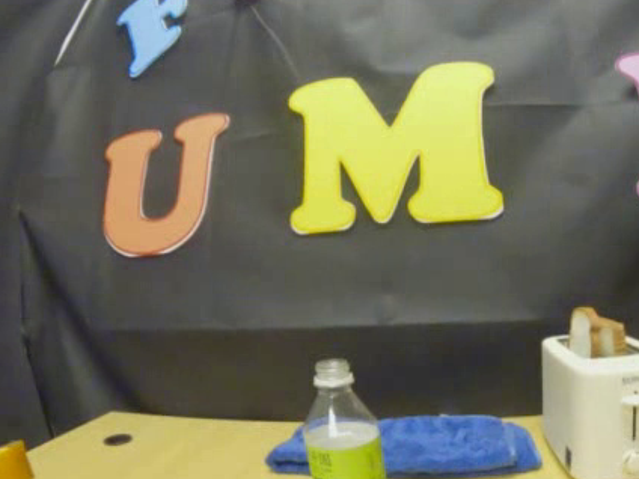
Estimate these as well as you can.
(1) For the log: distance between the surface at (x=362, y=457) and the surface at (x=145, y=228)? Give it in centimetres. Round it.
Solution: 81 cm.
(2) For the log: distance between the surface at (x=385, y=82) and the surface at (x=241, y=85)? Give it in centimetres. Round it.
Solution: 32 cm.
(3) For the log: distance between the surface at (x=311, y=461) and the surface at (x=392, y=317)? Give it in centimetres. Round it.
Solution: 44 cm.
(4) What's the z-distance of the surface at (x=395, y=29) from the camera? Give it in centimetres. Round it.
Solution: 85 cm.
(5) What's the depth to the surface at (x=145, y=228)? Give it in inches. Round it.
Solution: 39 in.
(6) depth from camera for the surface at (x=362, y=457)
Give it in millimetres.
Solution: 325 mm.
